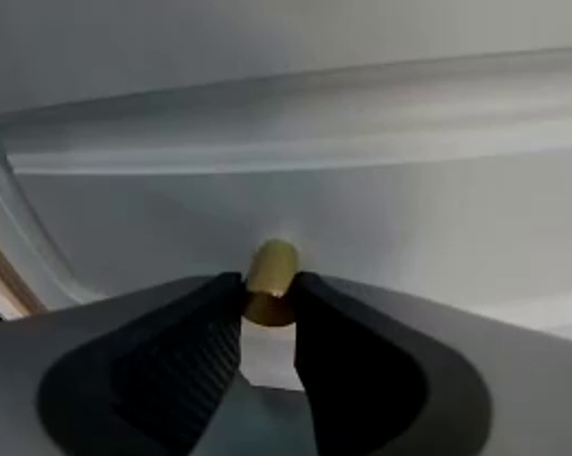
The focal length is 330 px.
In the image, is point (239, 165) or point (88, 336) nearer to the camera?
point (88, 336)

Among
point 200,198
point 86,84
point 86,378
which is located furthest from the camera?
point 200,198

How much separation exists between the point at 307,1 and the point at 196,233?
8.8 centimetres

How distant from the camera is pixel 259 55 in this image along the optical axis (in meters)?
0.069

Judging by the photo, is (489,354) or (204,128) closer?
(489,354)

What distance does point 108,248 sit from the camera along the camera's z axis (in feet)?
0.468

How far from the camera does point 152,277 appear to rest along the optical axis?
0.148 m

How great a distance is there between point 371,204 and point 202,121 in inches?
2.18

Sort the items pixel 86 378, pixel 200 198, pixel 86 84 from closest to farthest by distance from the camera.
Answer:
pixel 86 378 < pixel 86 84 < pixel 200 198

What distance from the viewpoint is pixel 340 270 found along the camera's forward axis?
12.8cm

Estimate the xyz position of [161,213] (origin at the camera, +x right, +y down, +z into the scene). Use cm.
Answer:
(-4.5, -0.4, 11.8)

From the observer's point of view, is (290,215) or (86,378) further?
(290,215)

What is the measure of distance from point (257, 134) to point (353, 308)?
5.4 centimetres

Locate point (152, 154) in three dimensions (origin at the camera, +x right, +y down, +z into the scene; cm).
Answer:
(-4.4, -2.2, 10.3)

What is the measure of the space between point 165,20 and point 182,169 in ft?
0.153

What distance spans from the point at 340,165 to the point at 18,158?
0.139 meters

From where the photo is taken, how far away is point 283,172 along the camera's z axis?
94 mm

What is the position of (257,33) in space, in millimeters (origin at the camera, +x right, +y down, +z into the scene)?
(-7, -43, 65)

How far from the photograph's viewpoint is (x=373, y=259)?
0.112m

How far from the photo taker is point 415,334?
0.074m

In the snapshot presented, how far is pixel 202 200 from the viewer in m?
0.108

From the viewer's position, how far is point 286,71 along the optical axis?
2.80 inches
